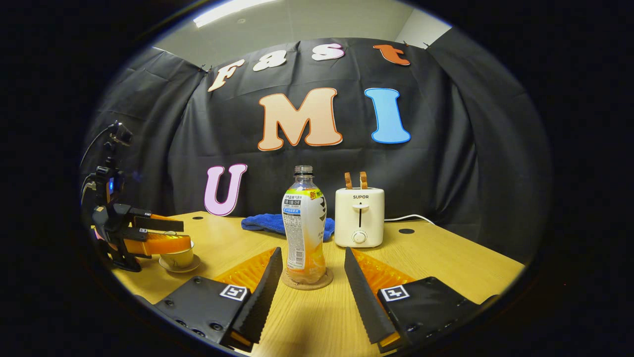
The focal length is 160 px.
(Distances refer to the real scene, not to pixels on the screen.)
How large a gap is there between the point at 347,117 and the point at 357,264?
25.07 inches

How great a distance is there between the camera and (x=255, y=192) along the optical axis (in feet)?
2.300

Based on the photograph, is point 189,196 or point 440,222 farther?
point 189,196

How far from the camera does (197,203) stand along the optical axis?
2.511 feet

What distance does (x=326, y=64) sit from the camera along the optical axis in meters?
0.643

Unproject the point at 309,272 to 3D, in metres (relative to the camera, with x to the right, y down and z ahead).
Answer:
(-0.012, 0.157, 0.207)

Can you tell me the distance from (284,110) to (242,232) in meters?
0.615

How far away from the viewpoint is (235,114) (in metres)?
0.730

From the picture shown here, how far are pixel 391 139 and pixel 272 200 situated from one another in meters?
0.587

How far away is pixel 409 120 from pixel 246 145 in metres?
0.757

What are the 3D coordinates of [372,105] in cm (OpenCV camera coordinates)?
(23.6, -37.3, 58.1)

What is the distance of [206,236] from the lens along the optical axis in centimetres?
39.4

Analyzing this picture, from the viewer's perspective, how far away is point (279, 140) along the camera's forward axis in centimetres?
66.4

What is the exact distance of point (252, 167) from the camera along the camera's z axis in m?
0.699

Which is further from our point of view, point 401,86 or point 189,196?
point 189,196

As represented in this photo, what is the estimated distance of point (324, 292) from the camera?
19.5 centimetres

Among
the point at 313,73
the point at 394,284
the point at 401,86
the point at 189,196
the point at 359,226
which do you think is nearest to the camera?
the point at 394,284

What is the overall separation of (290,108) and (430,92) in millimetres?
687

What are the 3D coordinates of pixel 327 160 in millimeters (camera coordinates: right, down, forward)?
(41, -99, 629)

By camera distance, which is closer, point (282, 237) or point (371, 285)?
point (371, 285)

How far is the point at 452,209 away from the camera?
465mm

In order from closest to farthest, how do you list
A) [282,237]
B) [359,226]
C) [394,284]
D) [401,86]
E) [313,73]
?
[394,284], [359,226], [282,237], [401,86], [313,73]

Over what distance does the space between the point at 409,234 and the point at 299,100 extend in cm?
77.0
